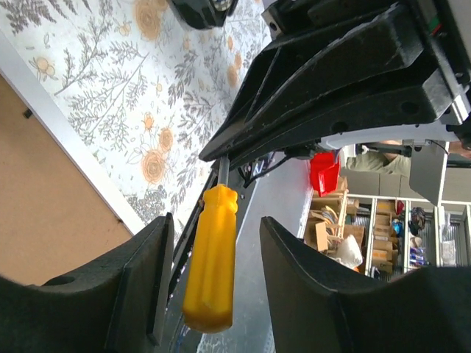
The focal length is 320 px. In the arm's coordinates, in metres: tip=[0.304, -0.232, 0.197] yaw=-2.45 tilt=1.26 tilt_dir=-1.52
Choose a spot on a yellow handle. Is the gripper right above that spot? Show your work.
Yellow handle: at (207, 301)
Where the gripper would land: (19, 204)
Error right in the image ~ -0.040 m, ignoring height (the point only appears right of the landing spot because of the viewpoint)
Error up in the image ~ -0.022 m
Image right, in the arm's axes = (cos(yaw), sin(yaw)) = (cos(-2.45), sin(-2.45)) = (-0.770, -0.638)
Image up, in the arm's axes = (-sin(yaw), cos(yaw)) = (0.638, -0.770)
Move = error right * image right + error up * image up = -0.040 * (-0.770, -0.638) + (-0.022) * (0.638, -0.770) = (0.017, 0.042) m
New position = tip + move = (0.304, -0.232) + (0.017, 0.042) = (0.321, -0.190) m
Length of the move = sqrt(0.017**2 + 0.042**2) = 0.045 m
Lined up (within 0.02 m)? 0.045 >= 0.02, so no
